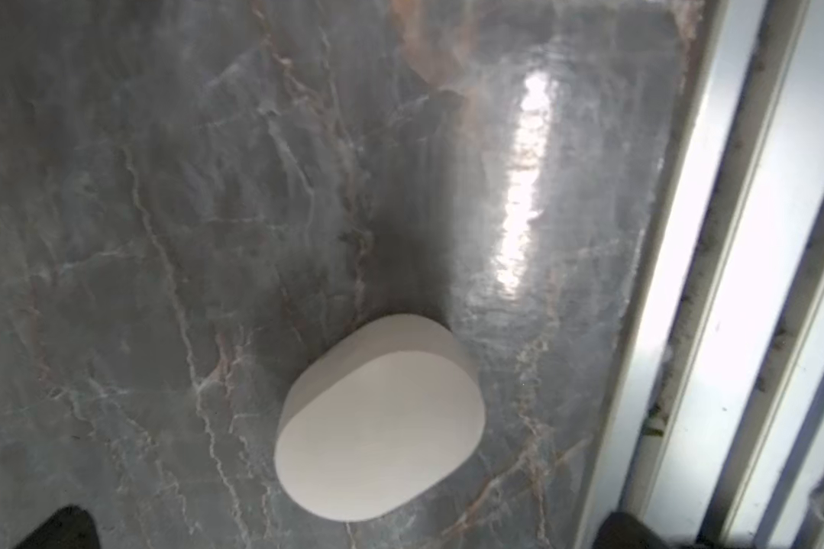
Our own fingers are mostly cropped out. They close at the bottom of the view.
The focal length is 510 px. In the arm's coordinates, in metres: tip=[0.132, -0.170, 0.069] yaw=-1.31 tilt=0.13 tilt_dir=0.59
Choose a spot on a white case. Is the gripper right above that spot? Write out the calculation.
White case: pixel (380, 416)
Where the gripper would land: (350, 397)
Gap right in the picture ~ 0.008 m
Gap up in the picture ~ -0.006 m
Picture right, in the arm's axes = (cos(yaw), sin(yaw)) = (cos(-1.31), sin(-1.31)) = (0.258, -0.966)
Picture up, in the arm's axes = (-sin(yaw), cos(yaw)) = (0.966, 0.258)
Move = gap right * picture right + gap up * picture up = 0.008 * (0.258, -0.966) + (-0.006) * (0.966, 0.258) = (-0.004, -0.009) m
New position = tip + move = (0.132, -0.170) + (-0.004, -0.009) = (0.128, -0.179) m
Distance to move = sqrt((-0.004)**2 + (-0.009)**2) = 0.010 m
Lined up (within 0.02 m)? 0.010 < 0.02, so yes
